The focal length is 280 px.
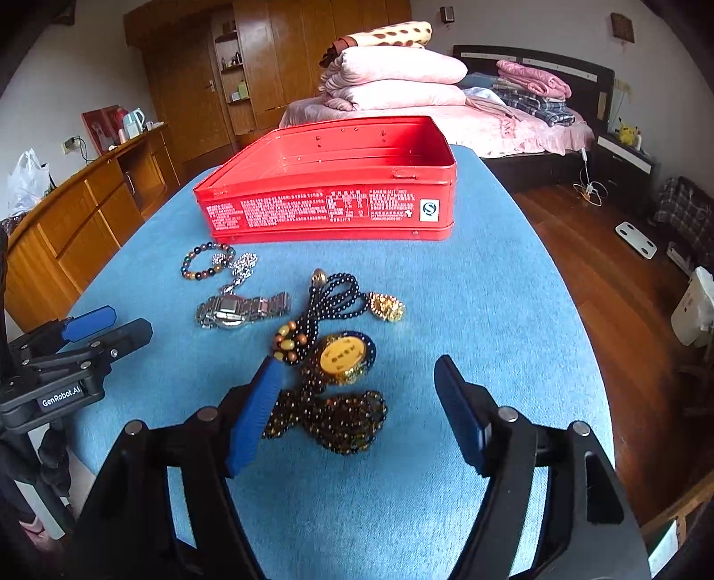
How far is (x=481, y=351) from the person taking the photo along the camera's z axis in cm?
15.2

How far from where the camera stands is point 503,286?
0.186m

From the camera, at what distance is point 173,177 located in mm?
1751

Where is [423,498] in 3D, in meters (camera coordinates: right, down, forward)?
(0.031, 0.097, 0.100)

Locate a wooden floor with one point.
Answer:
(625, 286)

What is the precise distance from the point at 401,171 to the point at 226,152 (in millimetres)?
3613

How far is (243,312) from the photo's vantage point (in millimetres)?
185

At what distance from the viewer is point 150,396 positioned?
147 mm

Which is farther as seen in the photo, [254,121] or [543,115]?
[254,121]

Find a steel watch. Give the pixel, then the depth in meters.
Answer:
(241,308), 0.187 meters

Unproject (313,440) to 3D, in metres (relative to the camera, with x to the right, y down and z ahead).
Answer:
(-0.023, 0.076, 0.126)

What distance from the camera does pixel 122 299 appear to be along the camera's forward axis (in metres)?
0.231

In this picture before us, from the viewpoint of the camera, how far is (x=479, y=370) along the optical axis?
143 millimetres

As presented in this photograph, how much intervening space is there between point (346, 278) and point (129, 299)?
0.251m

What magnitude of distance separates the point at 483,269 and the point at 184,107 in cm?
418.0

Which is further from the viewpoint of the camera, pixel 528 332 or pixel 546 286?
pixel 546 286

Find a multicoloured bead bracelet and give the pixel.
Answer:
(205, 261)

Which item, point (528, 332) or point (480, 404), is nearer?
point (480, 404)

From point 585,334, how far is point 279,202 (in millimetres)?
270

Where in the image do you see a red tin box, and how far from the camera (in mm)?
(330, 196), 214 mm

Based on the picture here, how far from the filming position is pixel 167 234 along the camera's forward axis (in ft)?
1.042

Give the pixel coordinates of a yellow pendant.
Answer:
(344, 353)
